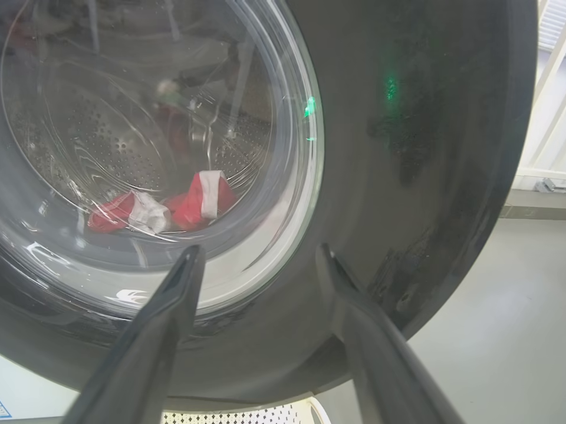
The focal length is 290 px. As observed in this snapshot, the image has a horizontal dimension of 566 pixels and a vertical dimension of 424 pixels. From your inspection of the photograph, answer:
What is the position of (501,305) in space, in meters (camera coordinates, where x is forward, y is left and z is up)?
(0.930, -0.696, -0.299)

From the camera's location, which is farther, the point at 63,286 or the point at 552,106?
the point at 552,106

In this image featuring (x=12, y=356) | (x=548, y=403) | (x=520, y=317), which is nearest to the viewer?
(x=12, y=356)

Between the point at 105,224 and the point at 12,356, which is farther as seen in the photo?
the point at 105,224

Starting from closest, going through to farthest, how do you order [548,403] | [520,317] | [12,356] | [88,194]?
[12,356] → [88,194] → [548,403] → [520,317]

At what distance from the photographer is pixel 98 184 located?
0.356 metres

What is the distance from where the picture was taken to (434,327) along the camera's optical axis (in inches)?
31.00

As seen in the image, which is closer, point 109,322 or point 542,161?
point 109,322

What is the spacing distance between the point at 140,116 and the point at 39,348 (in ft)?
0.928

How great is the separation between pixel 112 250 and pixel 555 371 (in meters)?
1.026

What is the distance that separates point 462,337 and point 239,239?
75.1cm

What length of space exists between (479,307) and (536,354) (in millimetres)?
182

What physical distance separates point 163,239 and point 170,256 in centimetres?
5.3

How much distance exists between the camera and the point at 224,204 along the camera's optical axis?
1.295ft

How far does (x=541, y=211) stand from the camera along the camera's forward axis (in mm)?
1620

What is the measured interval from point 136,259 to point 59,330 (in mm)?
110

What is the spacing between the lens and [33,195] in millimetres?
305

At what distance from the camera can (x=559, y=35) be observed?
4.425ft

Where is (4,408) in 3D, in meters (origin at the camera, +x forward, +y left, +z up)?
(0.371, 0.429, -0.304)

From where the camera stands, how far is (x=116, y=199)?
36.9 cm

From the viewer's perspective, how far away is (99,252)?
12.77 inches

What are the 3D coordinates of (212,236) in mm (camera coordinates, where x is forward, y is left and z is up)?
(370, 93, -33)

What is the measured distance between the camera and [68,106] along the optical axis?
0.310 metres
